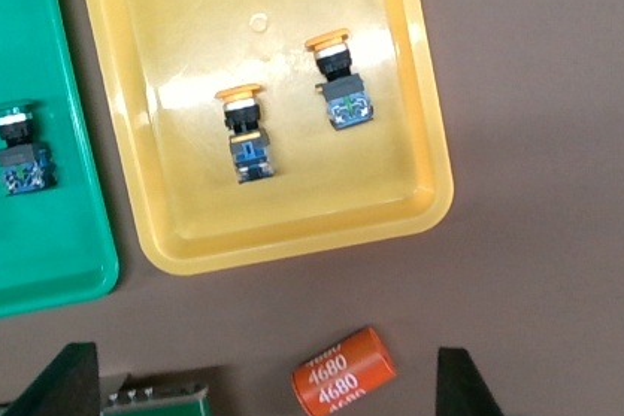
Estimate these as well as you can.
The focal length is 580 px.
Question: The orange cylinder, length end to end? No need to be exact.
Answer: 8 centimetres

Question: To grasp the orange cylinder, what opening width is needed? No need to be exact.
Answer: 5 centimetres

Question: i need the depth for the orange cylinder
No need to be exact.
Answer: 48 centimetres

